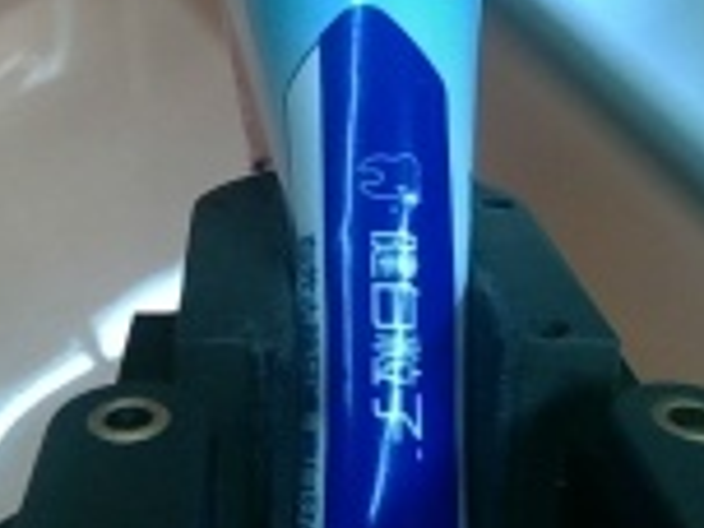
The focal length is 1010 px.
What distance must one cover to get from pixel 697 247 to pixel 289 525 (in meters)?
0.105

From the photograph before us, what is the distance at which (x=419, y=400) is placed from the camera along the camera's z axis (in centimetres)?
8.3

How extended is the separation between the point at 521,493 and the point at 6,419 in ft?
0.544

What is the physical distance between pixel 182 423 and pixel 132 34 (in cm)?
20.0

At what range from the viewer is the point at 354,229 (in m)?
0.084

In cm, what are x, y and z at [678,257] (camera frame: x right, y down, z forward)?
(5.3, -0.1, 17.0)

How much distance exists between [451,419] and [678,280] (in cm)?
10.1

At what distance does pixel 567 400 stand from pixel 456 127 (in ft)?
0.080

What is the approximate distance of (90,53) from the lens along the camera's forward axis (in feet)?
0.825

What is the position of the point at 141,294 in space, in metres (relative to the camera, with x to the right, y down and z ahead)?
(-0.050, 0.007, 0.233)

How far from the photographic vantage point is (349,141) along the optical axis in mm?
85

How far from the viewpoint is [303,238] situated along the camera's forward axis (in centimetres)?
8.6

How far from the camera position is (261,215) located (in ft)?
0.325

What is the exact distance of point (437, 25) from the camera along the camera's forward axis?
86mm

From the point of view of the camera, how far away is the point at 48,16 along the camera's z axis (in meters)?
0.253

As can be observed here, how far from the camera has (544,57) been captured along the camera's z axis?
166 millimetres

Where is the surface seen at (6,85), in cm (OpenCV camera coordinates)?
(-8.8, -4.5, 24.6)
